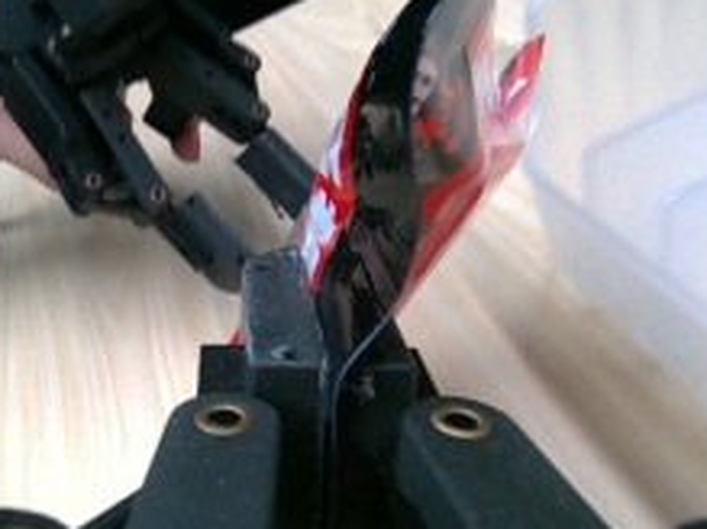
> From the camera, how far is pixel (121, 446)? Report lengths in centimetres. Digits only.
24.5
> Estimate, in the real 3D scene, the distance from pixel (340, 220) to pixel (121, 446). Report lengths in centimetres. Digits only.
18.8
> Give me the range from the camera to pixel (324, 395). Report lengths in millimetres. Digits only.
78
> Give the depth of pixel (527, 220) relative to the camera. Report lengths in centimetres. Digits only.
27.5
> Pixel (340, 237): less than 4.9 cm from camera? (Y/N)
N
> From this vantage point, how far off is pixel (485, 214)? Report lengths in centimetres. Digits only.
28.3
